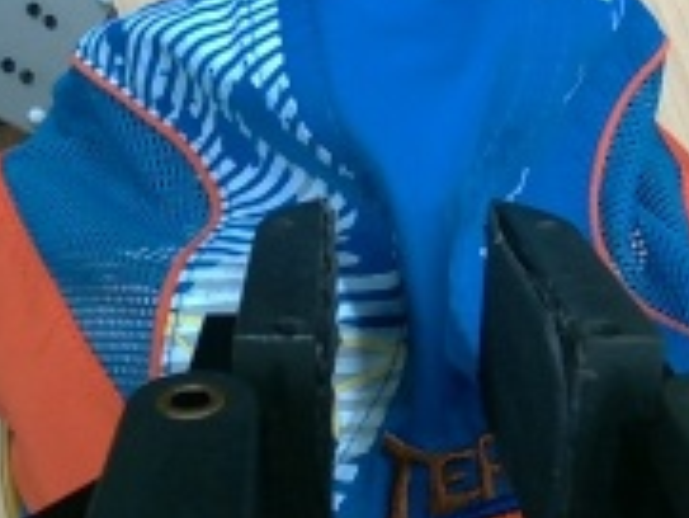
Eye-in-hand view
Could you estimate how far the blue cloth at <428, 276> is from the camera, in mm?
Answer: 94 mm
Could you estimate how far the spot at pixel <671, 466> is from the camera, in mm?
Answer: 65 mm
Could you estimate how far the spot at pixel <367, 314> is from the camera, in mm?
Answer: 120 mm
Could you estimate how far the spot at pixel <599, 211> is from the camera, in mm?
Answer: 162 mm
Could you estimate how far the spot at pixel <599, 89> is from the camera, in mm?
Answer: 166 mm
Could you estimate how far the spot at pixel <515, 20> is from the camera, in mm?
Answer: 127 mm
